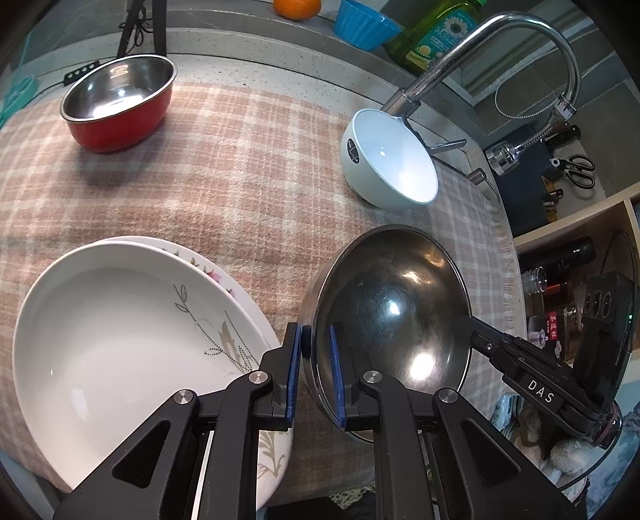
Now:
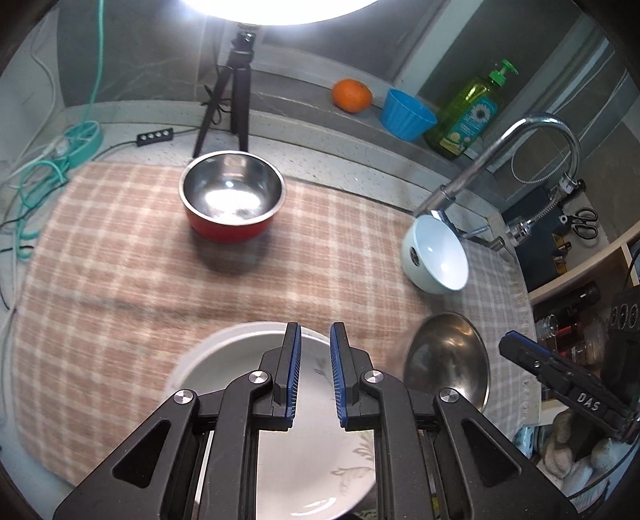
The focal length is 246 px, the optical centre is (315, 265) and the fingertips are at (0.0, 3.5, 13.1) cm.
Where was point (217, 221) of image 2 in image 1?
[83, 120]
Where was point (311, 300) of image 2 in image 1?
[196, 209]
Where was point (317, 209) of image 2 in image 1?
[232, 109]
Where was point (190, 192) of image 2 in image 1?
[76, 107]
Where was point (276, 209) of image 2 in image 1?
[154, 96]
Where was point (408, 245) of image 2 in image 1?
[346, 138]
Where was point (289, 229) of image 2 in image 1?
[188, 129]
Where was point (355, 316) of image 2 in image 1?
[262, 232]
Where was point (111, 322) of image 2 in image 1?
[4, 263]
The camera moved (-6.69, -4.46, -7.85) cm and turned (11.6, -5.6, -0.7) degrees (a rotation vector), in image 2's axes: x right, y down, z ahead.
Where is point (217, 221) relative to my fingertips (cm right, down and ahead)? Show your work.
Same point in image 1: (83, 120)
Lens distortion: too large to triangulate
Depth ≈ 20.0 cm
Right of the camera ≈ -8.5 cm
Down from the camera ≈ -3.8 cm
Offset = (right, down, depth) - fingertips = (-8.5, -3.8, 20.0) - (0.0, 3.5, 13.1) = (-8.5, -7.3, 6.9) cm
Between the fingers? no
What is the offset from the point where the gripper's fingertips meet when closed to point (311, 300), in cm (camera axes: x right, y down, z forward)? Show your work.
Same point in image 1: (196, 209)
Lens distortion: too large to triangulate
Depth ≈ 26.0 cm
Right of the camera = (x - centre x) · depth / focal length = (311 - 315) · 26.0 / 246 = -0.4 cm
Down from the camera = (y - centre y) · depth / focal length = (300 - 265) · 26.0 / 246 = 3.7 cm
Offset = (right, down, depth) - fingertips = (-0.4, 3.7, 26.0) - (0.0, 3.5, 13.1) = (-0.4, 0.2, 12.9) cm
Between the fingers? no
